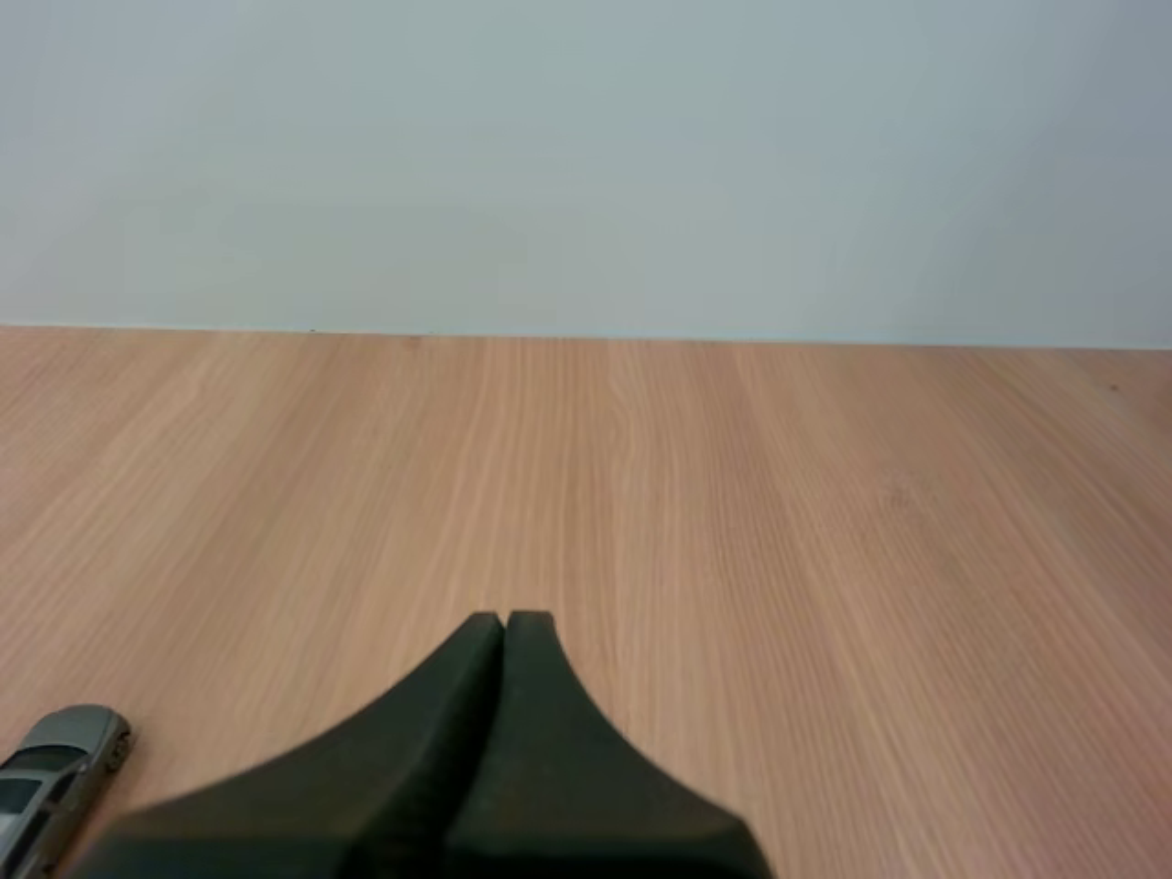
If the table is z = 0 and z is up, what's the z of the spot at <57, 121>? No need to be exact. Around 13 centimetres
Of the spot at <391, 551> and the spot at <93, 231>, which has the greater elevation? The spot at <93, 231>
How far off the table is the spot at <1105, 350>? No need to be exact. Around 0 centimetres
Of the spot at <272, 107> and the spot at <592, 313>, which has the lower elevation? The spot at <592, 313>
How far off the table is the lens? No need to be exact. Around 22 centimetres
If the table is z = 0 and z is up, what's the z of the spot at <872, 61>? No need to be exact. Around 18 centimetres
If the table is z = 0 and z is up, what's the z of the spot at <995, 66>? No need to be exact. Around 18 centimetres
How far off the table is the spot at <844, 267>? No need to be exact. Around 5 centimetres
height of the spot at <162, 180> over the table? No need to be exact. Around 10 centimetres
